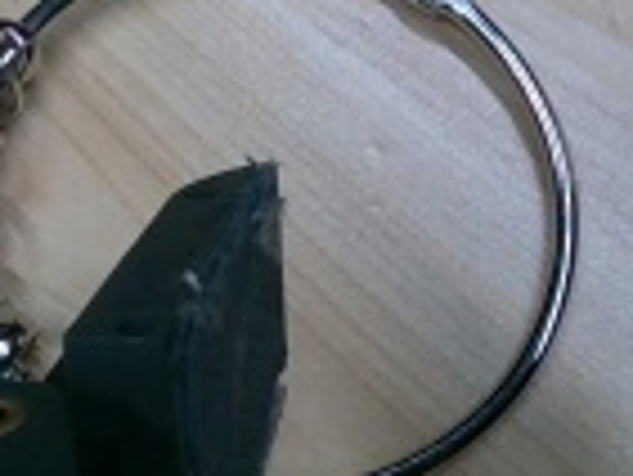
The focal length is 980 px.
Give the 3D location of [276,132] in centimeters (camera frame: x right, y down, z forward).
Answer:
(-0.6, -1.6, 14.6)

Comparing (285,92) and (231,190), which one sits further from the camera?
(285,92)

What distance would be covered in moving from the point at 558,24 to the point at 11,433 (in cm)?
10.9

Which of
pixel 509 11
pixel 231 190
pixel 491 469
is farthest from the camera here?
pixel 509 11

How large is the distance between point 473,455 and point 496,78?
2.22 inches

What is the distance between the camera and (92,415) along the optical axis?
0.242 ft

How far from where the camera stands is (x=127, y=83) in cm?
14.9

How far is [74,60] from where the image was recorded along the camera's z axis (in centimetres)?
15.0

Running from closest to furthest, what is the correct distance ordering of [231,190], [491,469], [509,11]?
[231,190] → [491,469] → [509,11]

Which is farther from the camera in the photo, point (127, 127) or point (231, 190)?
point (127, 127)

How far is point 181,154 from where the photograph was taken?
0.476ft

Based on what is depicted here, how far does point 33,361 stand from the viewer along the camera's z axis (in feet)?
0.448

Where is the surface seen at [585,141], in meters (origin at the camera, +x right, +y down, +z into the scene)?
(0.041, -0.015, 0.143)

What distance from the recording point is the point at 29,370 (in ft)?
0.446

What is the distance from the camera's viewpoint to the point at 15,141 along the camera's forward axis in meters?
0.146

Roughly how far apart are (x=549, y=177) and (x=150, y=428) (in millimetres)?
86

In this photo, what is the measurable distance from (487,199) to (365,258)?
20 mm

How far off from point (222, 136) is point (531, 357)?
0.055 meters

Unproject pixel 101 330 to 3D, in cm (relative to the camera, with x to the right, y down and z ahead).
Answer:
(-1.5, 0.7, 7.4)

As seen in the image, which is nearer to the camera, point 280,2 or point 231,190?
point 231,190

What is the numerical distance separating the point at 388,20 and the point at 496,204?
34mm

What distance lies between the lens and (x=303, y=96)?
147 mm

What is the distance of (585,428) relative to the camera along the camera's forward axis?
130mm
